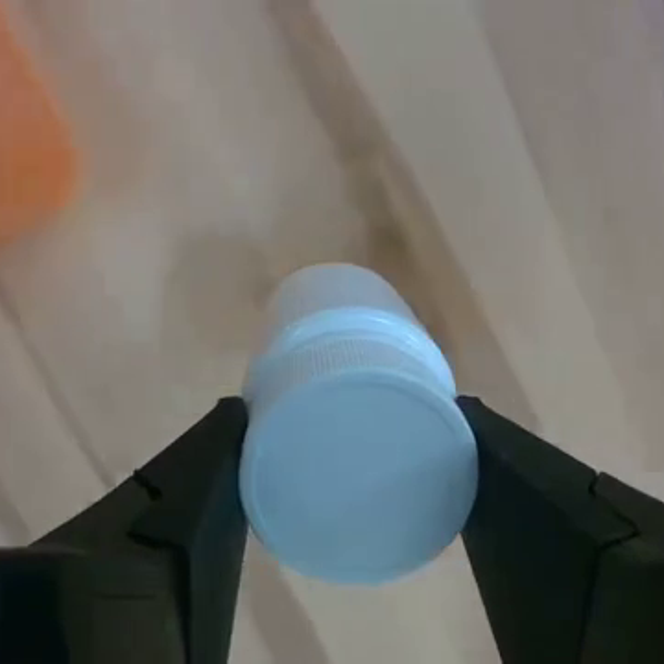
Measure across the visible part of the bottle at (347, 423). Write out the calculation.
True span: about 3.1 cm
Endpoints: (249, 423), (467, 423)
Apparent span = 467 - 249 = 218 px
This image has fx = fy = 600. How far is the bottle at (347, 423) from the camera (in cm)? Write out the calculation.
Depth = focal length * true span / apparent span = 600 * 3.1 / 218 = 8.5 cm
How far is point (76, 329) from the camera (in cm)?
20.1
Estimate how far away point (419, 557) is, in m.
0.091
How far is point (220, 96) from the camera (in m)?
0.184
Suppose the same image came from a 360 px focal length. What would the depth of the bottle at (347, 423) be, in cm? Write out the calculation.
Depth = focal length * true span / apparent span = 360 * 3.1 / 218 = 5.1 cm
